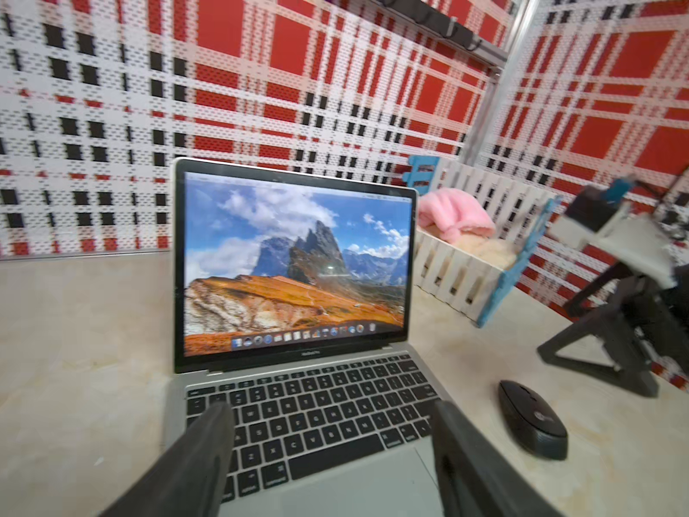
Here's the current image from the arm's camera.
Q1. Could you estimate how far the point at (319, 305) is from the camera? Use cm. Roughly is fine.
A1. 35 centimeters.

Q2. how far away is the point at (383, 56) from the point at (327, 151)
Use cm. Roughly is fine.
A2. 20 centimeters.

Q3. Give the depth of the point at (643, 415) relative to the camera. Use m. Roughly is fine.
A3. 0.44 meters.

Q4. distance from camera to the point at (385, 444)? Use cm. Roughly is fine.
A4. 28 centimeters.

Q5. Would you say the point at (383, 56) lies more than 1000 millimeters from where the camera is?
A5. Nope.

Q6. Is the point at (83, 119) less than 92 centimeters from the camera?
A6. Yep.

